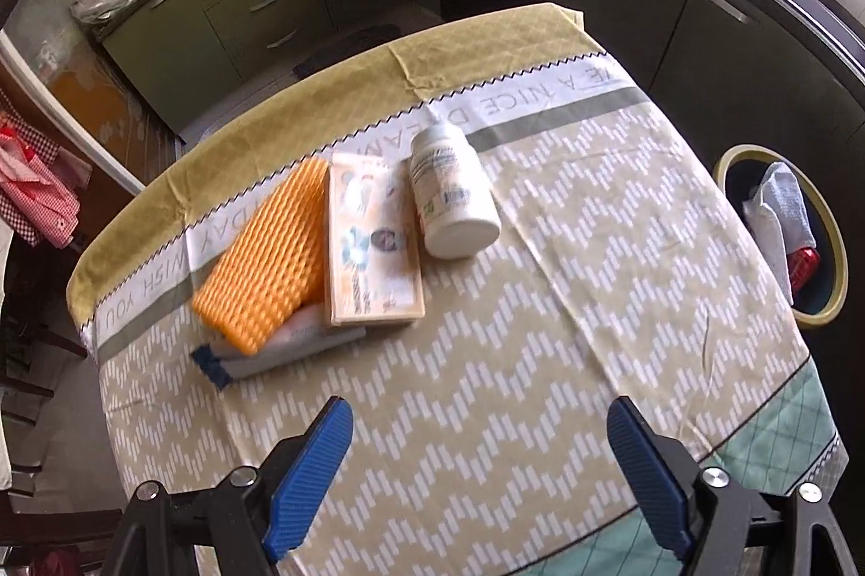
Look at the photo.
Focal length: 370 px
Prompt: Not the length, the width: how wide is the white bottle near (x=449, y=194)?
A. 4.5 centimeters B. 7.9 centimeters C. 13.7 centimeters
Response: A

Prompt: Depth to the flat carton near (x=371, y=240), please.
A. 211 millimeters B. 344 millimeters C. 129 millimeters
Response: A

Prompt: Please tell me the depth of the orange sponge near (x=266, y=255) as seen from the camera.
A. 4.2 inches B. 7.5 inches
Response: B

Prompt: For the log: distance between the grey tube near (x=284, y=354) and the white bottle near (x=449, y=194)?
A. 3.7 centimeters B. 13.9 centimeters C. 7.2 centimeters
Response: B

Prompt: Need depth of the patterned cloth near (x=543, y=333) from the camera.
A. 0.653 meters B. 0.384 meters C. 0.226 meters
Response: C

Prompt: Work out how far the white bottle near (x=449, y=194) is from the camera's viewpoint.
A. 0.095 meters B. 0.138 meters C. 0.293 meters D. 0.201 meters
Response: D

